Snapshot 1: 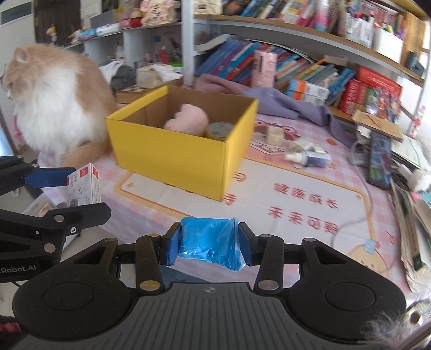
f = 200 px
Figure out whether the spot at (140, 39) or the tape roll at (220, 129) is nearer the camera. the tape roll at (220, 129)
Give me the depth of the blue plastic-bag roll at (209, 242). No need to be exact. ~129 millimeters
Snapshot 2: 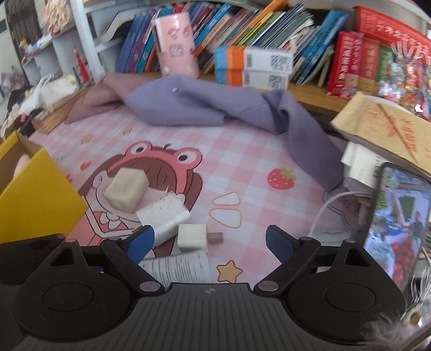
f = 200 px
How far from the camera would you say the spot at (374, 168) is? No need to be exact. ~145 millimeters
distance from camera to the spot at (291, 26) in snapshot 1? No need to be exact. ~490 millimeters
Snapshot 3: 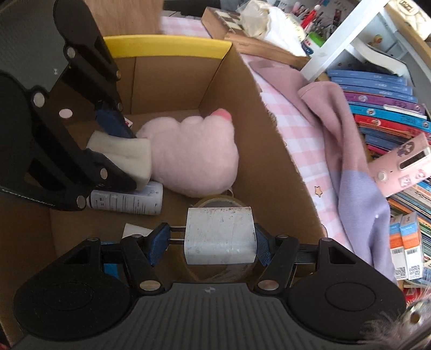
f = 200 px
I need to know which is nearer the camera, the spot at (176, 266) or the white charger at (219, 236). the white charger at (219, 236)
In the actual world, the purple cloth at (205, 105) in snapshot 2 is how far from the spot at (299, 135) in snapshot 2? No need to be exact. ~168 millimeters
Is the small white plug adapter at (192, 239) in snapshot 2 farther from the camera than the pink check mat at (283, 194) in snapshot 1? no
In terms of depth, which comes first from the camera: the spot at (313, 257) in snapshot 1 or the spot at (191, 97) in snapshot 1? the spot at (313, 257) in snapshot 1
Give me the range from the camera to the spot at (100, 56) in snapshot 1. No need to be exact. ~1027 millimeters
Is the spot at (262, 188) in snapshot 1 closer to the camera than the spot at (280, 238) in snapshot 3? no
